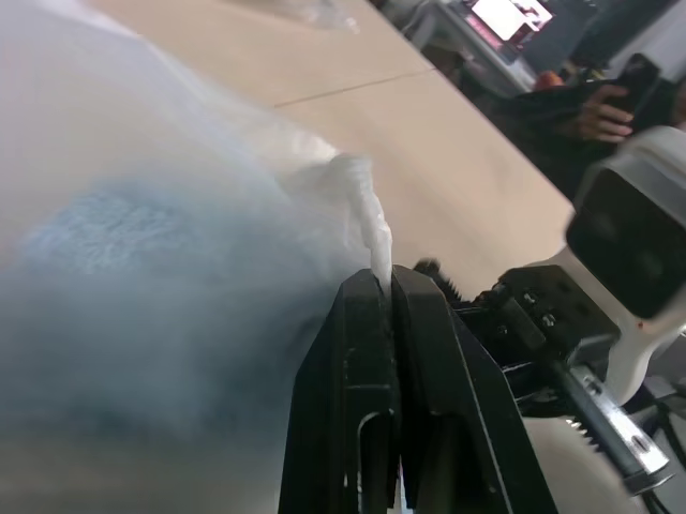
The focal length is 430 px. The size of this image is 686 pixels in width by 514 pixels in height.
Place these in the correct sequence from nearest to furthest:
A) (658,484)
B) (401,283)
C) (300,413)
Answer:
(300,413), (401,283), (658,484)

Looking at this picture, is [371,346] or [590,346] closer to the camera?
[371,346]

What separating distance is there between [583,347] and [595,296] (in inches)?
0.87

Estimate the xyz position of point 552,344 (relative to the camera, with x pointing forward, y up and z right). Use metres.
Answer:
(0.134, -0.027, 0.066)

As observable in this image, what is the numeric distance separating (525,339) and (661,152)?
2.66 inches

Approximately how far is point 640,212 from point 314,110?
0.273 metres

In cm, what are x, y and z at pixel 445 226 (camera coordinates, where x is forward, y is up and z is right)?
(34.8, 2.6, 8.3)

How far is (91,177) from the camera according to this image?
0.155 m

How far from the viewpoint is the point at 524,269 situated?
0.508 ft

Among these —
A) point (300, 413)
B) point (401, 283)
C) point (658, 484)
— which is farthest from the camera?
point (658, 484)

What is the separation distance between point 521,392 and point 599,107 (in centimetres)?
87.8

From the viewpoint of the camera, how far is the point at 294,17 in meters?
0.431

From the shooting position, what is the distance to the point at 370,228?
0.357ft

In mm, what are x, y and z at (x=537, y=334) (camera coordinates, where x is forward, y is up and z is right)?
(138, -25, 63)

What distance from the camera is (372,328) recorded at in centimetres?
6.9

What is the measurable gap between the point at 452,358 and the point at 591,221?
97 millimetres

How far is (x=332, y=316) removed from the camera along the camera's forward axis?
74 mm

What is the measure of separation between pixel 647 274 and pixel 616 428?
0.046 m

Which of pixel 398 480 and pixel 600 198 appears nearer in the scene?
pixel 398 480

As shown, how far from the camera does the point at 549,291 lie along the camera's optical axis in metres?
0.147

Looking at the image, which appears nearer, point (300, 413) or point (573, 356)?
point (300, 413)

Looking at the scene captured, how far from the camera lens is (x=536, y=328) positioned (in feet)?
0.454

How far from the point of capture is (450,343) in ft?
0.219
